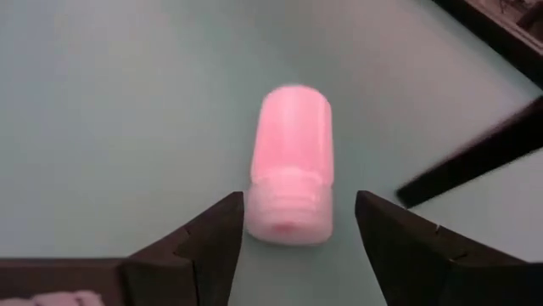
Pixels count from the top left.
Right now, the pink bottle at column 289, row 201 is 0.4in from the gripper tips.
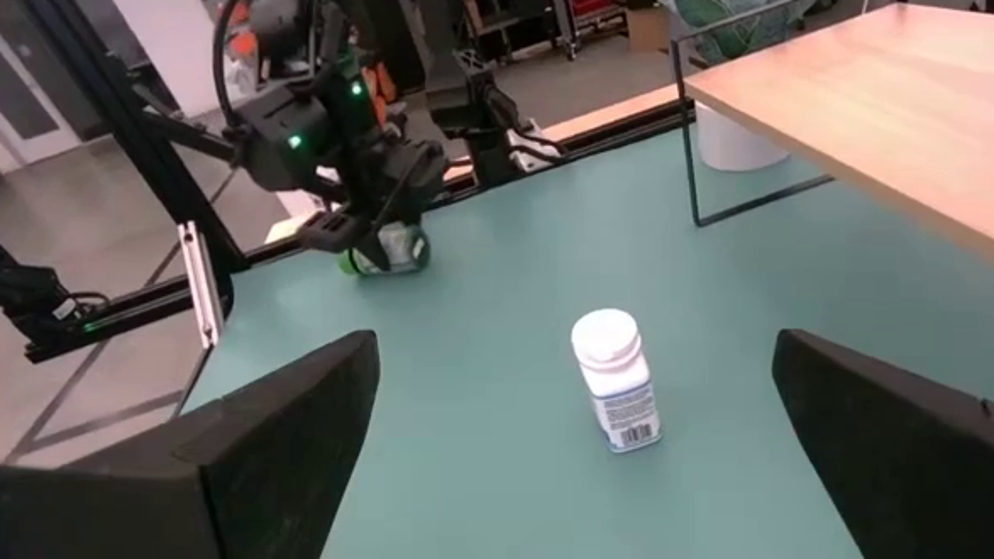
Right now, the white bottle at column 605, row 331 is 8.5in from the gripper tips.
